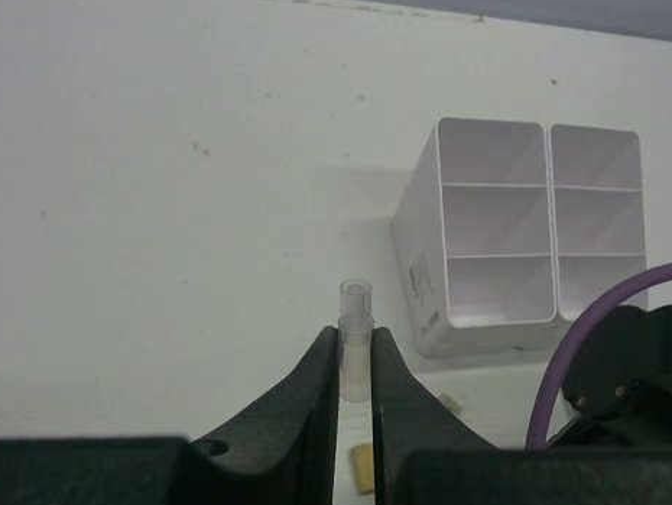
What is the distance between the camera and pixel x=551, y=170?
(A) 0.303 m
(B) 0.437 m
(B)
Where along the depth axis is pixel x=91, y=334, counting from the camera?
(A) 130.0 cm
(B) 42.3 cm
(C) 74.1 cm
(B)
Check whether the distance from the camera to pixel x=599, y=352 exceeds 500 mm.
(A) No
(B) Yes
(A)
